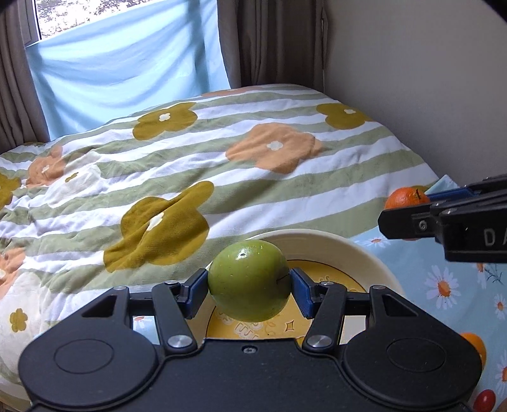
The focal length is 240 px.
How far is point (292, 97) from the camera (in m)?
0.960
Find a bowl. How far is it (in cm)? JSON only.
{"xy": [328, 256], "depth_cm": 22.3}
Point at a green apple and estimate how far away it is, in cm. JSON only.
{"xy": [249, 279], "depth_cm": 12.3}
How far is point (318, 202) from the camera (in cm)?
54.5
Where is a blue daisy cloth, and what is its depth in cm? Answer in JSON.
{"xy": [442, 286], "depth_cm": 20.4}
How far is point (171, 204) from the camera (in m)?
0.562
